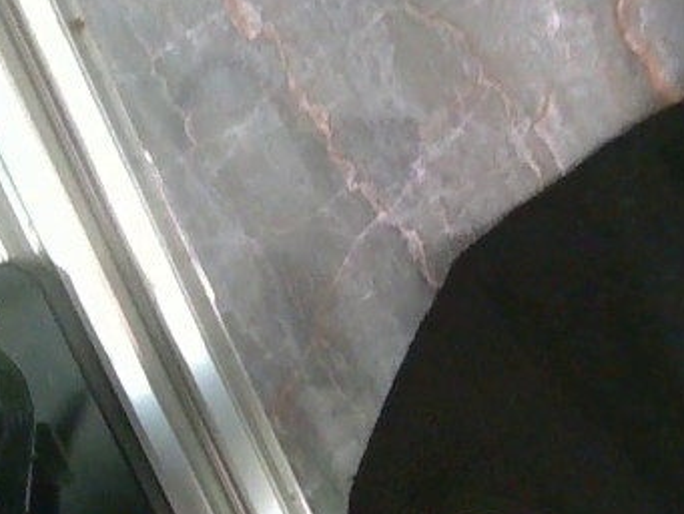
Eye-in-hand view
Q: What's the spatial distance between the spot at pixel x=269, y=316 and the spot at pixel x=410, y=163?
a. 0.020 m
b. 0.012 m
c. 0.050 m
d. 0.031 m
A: c
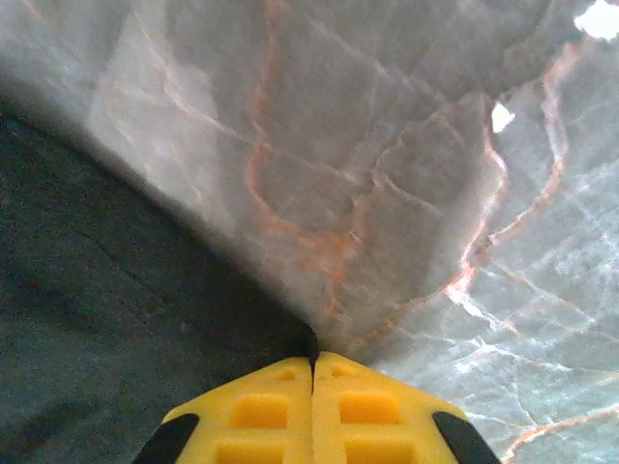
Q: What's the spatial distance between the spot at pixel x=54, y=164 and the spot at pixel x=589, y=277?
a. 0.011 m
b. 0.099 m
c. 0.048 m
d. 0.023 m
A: b
